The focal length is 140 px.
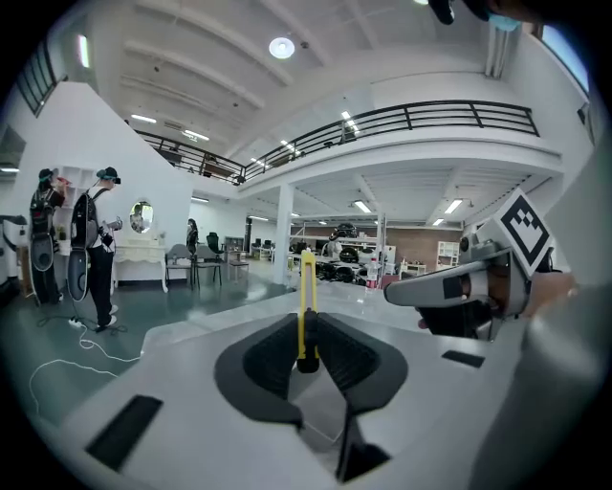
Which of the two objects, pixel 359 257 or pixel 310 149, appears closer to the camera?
pixel 359 257

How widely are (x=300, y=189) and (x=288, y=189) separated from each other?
41.41 inches

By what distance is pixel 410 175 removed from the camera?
96.78 inches

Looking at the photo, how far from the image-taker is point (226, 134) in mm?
5319

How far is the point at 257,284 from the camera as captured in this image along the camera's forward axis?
123.55 inches

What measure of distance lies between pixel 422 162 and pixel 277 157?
149.56 inches

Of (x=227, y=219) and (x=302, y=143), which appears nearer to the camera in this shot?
(x=302, y=143)

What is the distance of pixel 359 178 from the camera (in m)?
2.882

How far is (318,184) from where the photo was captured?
12.036ft

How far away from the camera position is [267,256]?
595.4 centimetres

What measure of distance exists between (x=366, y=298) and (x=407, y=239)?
532.1 cm

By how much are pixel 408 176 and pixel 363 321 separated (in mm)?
3293

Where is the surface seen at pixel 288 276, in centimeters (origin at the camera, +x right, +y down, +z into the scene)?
(-40.7, 75.8, 333.5)

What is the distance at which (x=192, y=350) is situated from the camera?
0.255 metres

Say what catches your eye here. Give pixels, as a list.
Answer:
- utility knife (306,301)

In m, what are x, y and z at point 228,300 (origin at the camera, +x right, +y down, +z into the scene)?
(-1.245, 0.918, 2.074)

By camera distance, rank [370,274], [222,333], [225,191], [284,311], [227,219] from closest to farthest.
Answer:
[222,333], [284,311], [370,274], [225,191], [227,219]

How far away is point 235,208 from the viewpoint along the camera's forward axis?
5.226 m
